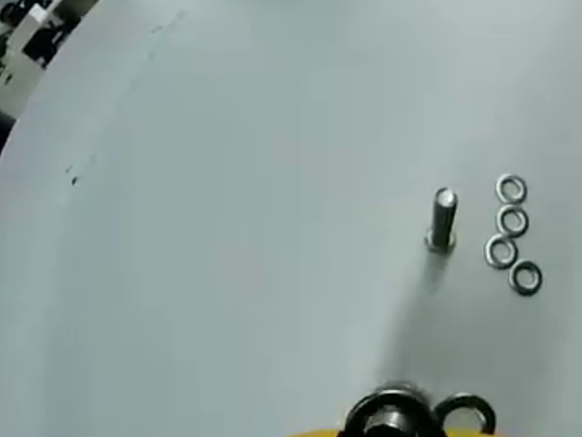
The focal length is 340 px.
Q1. Distance to the spot at pixel column 123, row 316 exceeds distance to the spot at pixel column 442, row 420 by how much?
A1. The spot at pixel column 123, row 316 sits 10.4 centimetres further back.

Q2. The spot at pixel column 515, row 4 to the spot at pixel column 347, row 141, how far?
A2. Looks like 21.2 centimetres.

Q3. Quick one: depth of the spot at pixel column 347, row 141?
A3. About 21.4 centimetres from the camera.

Q4. The spot at pixel column 123, row 316 to the spot at pixel column 442, row 420, how far?
A4. Looks like 23.8 centimetres.

Q5. Which is closest to the camera between the spot at pixel column 515, row 4 and the spot at pixel column 328, row 320?
A5. The spot at pixel column 328, row 320 is closer.

